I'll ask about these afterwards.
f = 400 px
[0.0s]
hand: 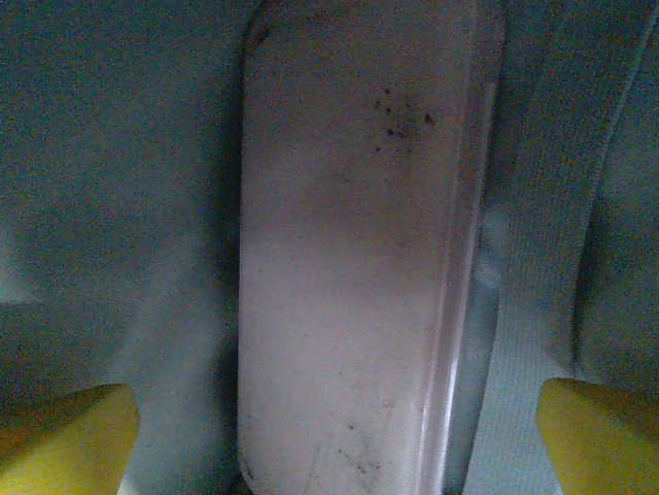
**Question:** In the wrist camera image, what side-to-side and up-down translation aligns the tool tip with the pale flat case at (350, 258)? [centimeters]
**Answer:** 0.3 cm to the right, 3.4 cm up

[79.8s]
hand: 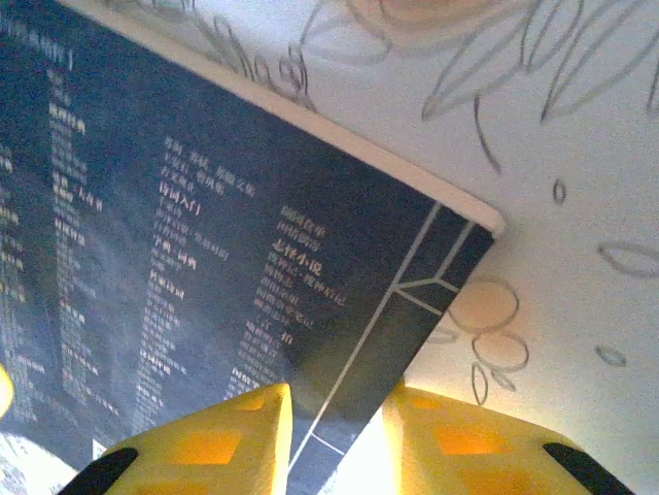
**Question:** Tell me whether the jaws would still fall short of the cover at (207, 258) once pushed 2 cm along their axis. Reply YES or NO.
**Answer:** NO

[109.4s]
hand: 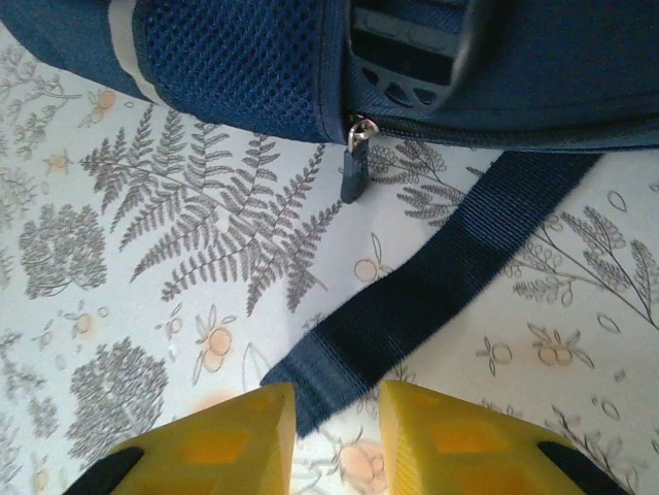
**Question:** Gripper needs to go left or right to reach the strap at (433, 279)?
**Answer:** right

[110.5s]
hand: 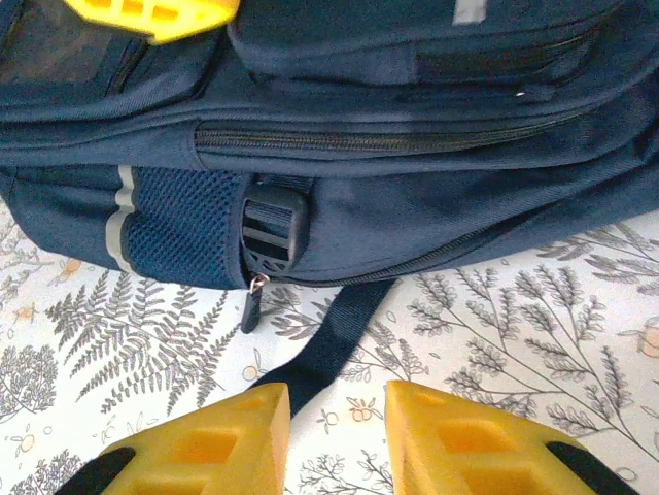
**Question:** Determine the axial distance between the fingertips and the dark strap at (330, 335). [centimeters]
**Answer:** 10.2 cm

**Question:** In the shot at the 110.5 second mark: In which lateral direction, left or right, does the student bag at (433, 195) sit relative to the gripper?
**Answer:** right

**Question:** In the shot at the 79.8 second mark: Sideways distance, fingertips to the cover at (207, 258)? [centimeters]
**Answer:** 2.8 cm to the left

